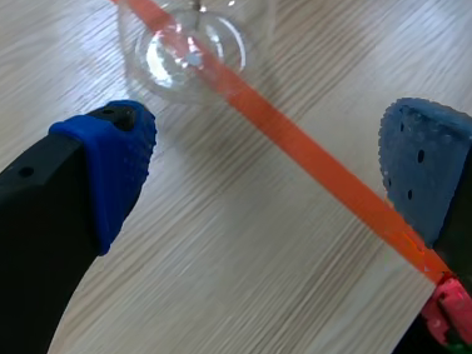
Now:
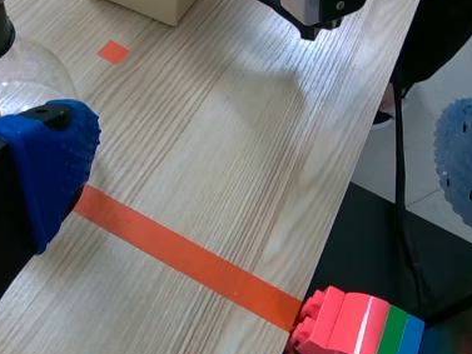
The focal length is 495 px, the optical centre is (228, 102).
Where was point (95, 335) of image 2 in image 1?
[248, 234]
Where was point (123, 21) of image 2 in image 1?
out of view
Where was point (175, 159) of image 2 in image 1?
[345, 90]
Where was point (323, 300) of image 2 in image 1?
out of view
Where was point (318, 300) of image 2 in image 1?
out of view
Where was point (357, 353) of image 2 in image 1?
out of view
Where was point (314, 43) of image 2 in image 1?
out of view
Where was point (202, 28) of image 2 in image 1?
out of view
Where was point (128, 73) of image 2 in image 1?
out of view
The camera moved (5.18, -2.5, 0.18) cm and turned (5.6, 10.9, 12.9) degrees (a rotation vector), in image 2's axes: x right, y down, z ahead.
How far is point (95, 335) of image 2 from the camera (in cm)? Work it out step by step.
In image 1: (248, 234)
Lens distortion: small
With the camera's turn undone = (248, 234) rotated by (-5.6, -10.9, -12.9) degrees = (189, 290)
Parallax in x = 189 - 95 = 94 px
Pixels from centre = 189 - 228 = -39 px
Depth = (focal length * move right - pixels from centre * move ahead) / parallax = (495 * 5.18 - (-39) * 0.18) / 94 = (2564.1 - (-7.02)) / 94 = 2571.12 / 94 = 27.4 cm
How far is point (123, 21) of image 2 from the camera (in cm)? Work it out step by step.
In image 1: out of view, so can't triangulate
Depth ~ 41.3 cm
